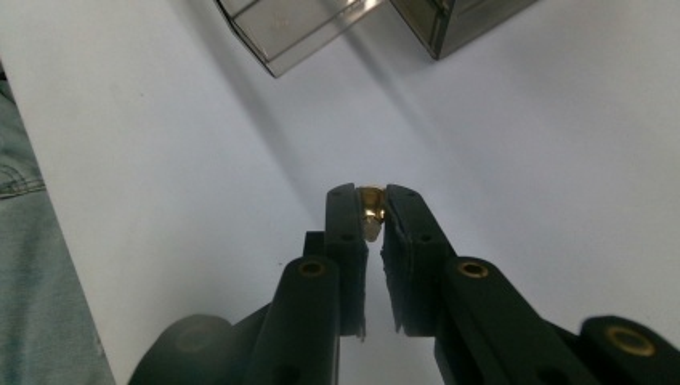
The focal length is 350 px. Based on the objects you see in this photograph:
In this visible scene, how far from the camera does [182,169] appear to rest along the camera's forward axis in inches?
7.74

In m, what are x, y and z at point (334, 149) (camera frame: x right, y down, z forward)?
(-0.003, -0.022, 0.185)

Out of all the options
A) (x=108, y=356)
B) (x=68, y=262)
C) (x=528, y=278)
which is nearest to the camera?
(x=528, y=278)

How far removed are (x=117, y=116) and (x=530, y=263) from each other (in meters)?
0.241

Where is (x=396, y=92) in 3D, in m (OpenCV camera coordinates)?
(0.030, -0.053, 0.184)

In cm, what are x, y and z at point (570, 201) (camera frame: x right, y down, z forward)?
(10.9, 0.4, 16.4)

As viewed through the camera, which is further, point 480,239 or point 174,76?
point 174,76

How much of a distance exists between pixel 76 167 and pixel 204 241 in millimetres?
97

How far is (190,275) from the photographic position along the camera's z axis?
18.6 cm

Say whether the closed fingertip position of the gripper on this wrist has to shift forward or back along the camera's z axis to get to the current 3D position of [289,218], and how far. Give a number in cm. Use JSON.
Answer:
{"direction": "forward", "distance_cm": 7.1}

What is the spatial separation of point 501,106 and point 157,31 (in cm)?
20.5

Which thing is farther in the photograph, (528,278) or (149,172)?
(149,172)

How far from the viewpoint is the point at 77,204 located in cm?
20.4

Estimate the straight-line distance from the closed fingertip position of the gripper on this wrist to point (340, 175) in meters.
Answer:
0.072

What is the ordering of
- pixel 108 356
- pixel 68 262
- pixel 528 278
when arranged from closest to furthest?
pixel 528 278
pixel 108 356
pixel 68 262

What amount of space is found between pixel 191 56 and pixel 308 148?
0.094m

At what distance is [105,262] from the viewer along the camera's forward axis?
19.5 cm

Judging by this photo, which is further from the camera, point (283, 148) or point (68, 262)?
point (68, 262)

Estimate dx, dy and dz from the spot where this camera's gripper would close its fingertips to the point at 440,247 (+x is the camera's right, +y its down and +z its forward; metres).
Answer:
(0.013, 0.005, -0.037)

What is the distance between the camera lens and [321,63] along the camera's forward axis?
0.634 ft

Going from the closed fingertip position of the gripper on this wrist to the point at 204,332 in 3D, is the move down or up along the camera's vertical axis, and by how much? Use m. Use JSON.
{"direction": "down", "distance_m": 0.017}

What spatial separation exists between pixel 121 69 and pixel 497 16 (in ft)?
0.714

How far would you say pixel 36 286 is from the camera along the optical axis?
272 millimetres

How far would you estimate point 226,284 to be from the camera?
18.3 centimetres

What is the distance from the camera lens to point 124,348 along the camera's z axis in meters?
0.186

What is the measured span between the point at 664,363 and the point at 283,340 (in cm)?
5.6

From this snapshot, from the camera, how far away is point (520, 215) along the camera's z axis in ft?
0.547
